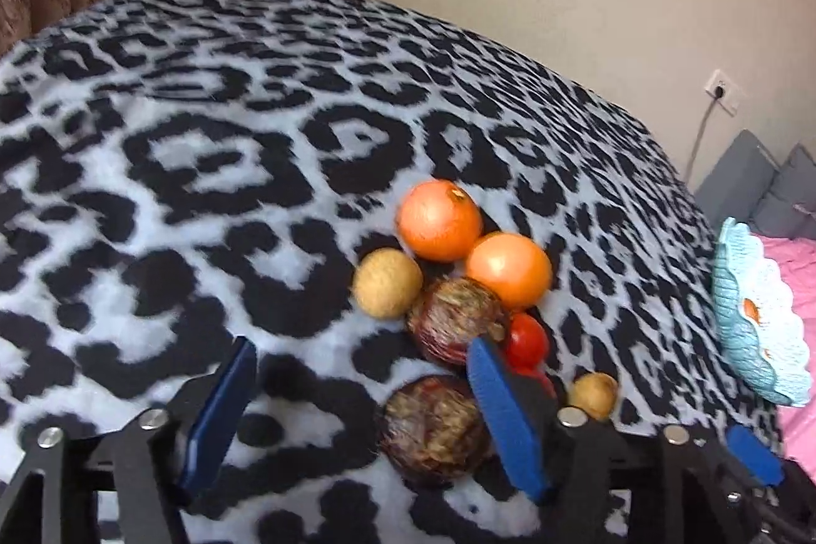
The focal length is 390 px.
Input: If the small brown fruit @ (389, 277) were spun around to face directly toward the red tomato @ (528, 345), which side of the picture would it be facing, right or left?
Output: right
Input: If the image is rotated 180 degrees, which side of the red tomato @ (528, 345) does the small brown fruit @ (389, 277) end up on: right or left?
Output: right
